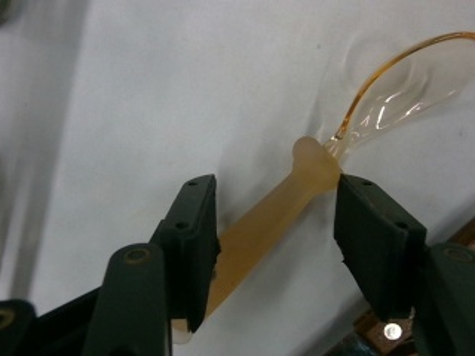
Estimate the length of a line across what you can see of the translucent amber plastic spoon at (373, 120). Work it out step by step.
Physical size ≈ 10.8 cm
Endpoints: (219, 258), (472, 33)
Size in pixels = √((472 - 219)² + (258 - 33)²) = 339 px
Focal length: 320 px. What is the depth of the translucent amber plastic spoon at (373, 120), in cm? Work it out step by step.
Distance = focal length · physical size / size in pixels = 320 · 10.8 / 339 = 10.2 cm
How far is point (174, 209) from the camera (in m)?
0.078
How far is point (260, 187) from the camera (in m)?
0.111
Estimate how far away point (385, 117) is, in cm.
10.8
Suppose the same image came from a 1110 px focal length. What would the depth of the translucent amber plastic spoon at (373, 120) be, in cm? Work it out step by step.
Distance = focal length · physical size / size in pixels = 1110 · 10.8 / 339 = 35.4 cm
